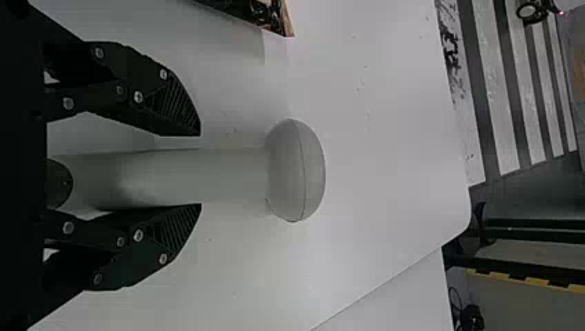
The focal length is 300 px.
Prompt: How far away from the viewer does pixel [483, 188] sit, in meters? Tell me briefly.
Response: In this image, the depth of pixel [483, 188] is roughly 2.349 meters.

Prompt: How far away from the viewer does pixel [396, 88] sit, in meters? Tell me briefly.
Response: In this image, the depth of pixel [396, 88] is roughly 0.373 meters.

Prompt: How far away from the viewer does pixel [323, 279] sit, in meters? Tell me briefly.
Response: In this image, the depth of pixel [323, 279] is roughly 0.267 meters.

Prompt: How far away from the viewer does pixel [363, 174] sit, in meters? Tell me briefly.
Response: In this image, the depth of pixel [363, 174] is roughly 0.317 meters.

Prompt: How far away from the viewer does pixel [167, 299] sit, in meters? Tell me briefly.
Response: In this image, the depth of pixel [167, 299] is roughly 0.187 meters.

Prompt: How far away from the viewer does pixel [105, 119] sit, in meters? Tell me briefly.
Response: In this image, the depth of pixel [105, 119] is roughly 0.176 meters.

